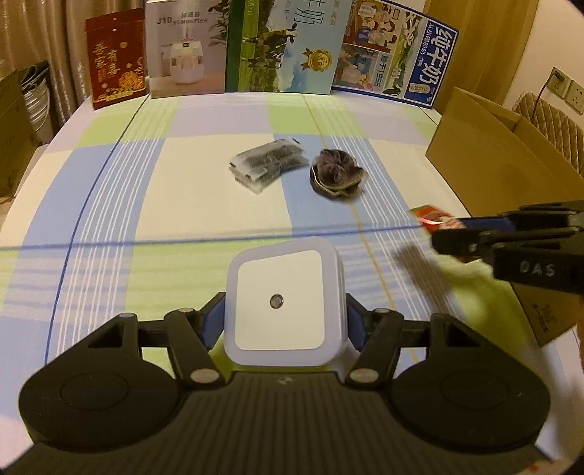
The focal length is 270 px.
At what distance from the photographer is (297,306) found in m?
0.12

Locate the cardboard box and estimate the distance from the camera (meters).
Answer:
(493, 154), 0.252 meters

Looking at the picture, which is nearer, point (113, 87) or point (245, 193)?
point (245, 193)

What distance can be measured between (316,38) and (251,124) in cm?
20.7

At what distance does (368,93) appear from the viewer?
520mm

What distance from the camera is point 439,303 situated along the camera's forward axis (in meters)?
0.22

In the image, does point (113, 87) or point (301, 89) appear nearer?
point (113, 87)

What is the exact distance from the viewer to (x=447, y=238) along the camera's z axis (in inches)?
6.52

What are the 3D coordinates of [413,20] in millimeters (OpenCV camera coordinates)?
(260, -430, 381)

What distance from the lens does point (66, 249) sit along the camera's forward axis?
0.652 ft

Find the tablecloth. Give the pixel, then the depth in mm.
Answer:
[183, 190], 267 mm

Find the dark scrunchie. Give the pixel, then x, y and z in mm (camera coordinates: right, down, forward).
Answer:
[338,174], at (53, -59, 267)

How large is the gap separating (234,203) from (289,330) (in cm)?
17.2

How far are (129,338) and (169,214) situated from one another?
0.624ft

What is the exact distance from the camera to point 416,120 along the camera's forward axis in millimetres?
480

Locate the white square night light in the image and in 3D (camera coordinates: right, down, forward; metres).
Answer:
(279, 305), at (-0.003, 0.035, 0.126)

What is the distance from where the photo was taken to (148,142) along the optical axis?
314mm

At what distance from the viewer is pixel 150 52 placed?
329mm

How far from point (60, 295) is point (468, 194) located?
1.561 feet

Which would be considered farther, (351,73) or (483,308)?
(351,73)

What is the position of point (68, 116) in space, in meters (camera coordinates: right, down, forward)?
(-1.151, -0.617, 1.002)
